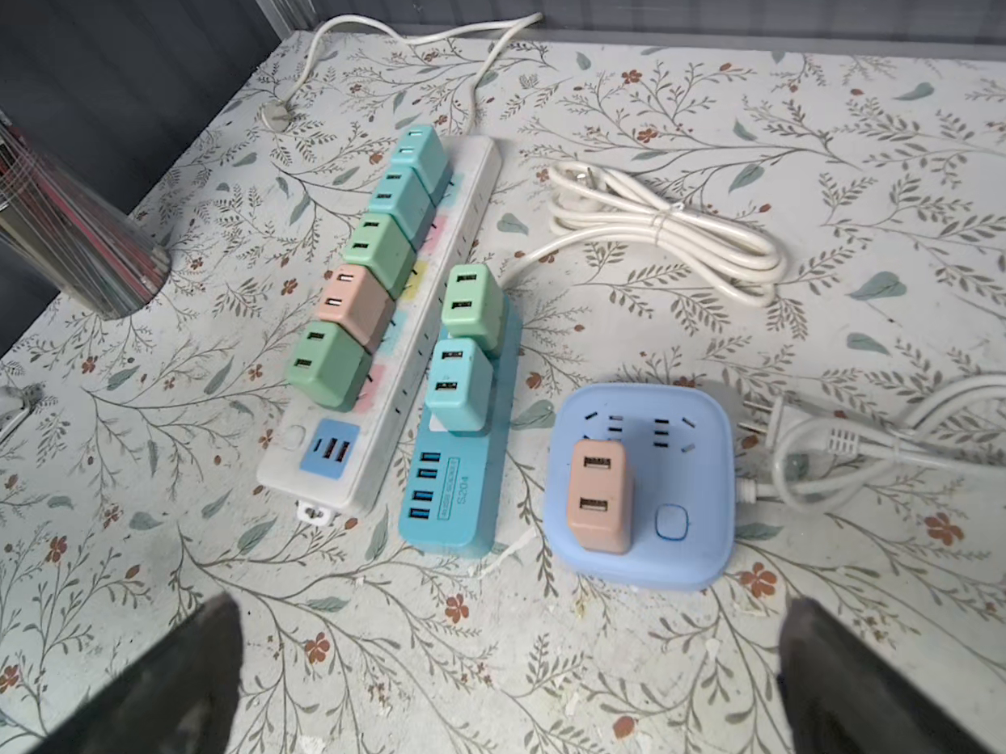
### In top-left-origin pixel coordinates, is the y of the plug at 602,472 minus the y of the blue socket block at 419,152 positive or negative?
Positive

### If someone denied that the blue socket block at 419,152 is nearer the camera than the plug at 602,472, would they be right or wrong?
Right

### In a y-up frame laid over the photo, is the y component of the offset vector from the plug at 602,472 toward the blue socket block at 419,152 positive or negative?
Positive

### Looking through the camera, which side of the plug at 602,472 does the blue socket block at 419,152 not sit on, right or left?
Right

